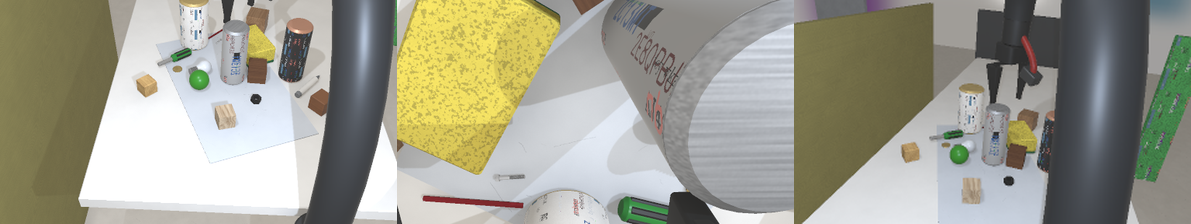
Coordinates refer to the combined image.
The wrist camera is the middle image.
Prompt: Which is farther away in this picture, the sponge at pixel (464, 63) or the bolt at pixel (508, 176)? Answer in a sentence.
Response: Comparing the bolt at pixel (508, 176) and the sponge at pixel (464, 63), the more distant object is the bolt.

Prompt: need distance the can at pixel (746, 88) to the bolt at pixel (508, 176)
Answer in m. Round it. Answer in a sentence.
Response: The Euclidean distance from the can at pixel (746, 88) to the bolt at pixel (508, 176) measures 0.19 m.

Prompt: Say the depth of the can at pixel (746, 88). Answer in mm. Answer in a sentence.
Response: Measured from the camera, the can at pixel (746, 88) is 67 mm away.

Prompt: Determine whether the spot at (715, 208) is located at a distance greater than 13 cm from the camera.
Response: Yes.

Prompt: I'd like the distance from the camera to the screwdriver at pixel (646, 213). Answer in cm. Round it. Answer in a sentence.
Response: From the lens, the screwdriver at pixel (646, 213) is about 23 cm away.

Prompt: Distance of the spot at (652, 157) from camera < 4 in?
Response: No.

